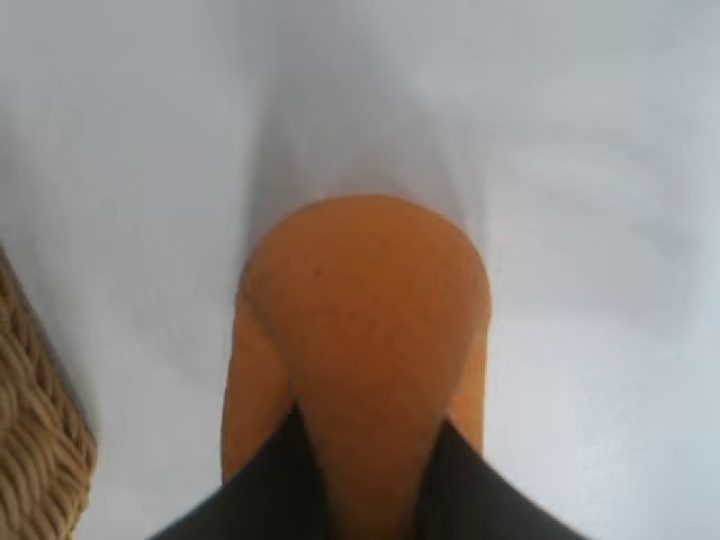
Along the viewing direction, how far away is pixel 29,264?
172 mm
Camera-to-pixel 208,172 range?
145 mm
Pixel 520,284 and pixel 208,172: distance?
81 mm
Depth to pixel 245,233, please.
149 mm
